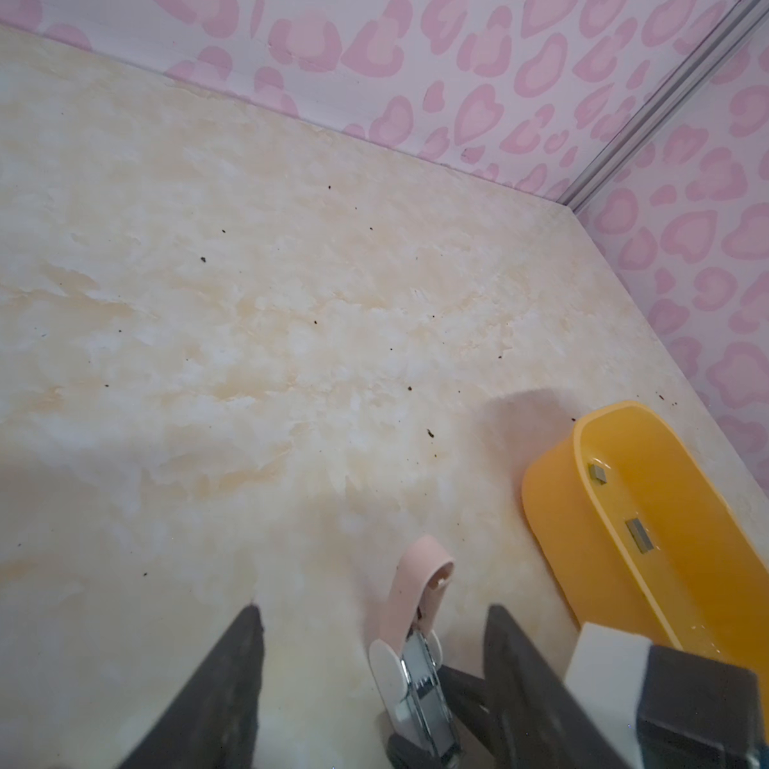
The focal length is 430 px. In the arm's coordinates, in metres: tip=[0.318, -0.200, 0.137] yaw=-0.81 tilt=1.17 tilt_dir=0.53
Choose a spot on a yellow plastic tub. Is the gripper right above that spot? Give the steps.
Yellow plastic tub: at (692, 594)
Where the gripper would land: (221, 684)
Error right in the picture ≈ 0.363 m
Error up in the picture ≈ 0.065 m
Picture right, in the arm's axes = (cos(yaw), sin(yaw)) = (cos(-0.81), sin(-0.81)) = (0.689, -0.724)
Picture up, in the arm's axes = (-sin(yaw), cos(yaw)) = (0.724, 0.689)
Move = error right · picture right + error up · picture up = 0.363 · (0.689, -0.724) + 0.065 · (0.724, 0.689) = (0.297, -0.218) m
Target = tip + move = (0.318, -0.200) + (0.297, -0.218) = (0.615, -0.418) m
Length of the move = √(0.297² + (-0.218)²) = 0.368 m
Lined up (within 0.02 m)? 0.368 ≥ 0.02, so no
